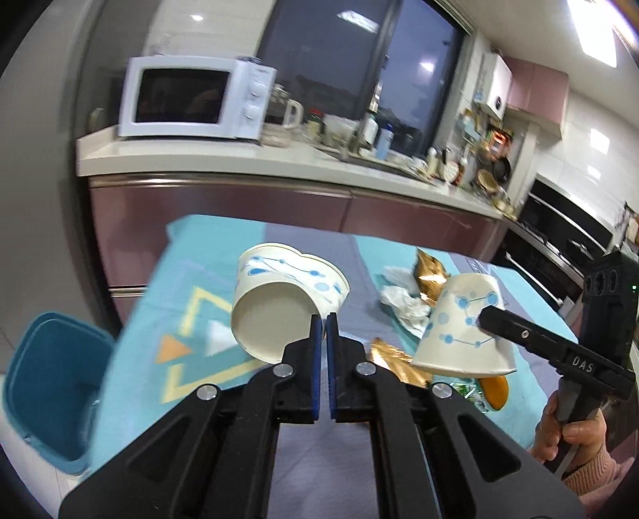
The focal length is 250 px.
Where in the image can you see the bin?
(48, 383)

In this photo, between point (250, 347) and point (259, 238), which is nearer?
point (250, 347)

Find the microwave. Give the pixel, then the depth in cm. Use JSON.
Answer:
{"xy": [196, 98], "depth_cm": 51.8}

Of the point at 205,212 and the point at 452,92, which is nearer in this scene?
the point at 205,212

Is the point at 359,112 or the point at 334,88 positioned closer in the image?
the point at 334,88

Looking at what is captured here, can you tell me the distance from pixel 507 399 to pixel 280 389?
1.070 feet

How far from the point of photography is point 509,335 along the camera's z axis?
0.127 meters

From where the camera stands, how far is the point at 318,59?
3.177ft

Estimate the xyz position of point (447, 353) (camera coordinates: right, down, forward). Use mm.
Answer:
(91, 68, 150)

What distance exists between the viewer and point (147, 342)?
174 mm

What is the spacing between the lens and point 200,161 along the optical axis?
1.531 ft

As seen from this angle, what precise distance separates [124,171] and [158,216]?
0.470 ft

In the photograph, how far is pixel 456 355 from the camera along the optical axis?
14.6 centimetres

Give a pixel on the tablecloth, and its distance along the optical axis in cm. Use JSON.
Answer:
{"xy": [304, 451], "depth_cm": 14.2}

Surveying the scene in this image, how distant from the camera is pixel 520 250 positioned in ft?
4.282

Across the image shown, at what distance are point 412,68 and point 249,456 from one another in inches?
74.13

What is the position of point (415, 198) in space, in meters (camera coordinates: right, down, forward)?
(0.358, -0.225, 0.866)

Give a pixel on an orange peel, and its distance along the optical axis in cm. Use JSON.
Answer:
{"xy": [493, 389], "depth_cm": 20.7}

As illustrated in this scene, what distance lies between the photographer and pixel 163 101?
47.7 cm

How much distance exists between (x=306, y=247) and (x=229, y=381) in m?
0.252

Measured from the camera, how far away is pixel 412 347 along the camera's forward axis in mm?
267
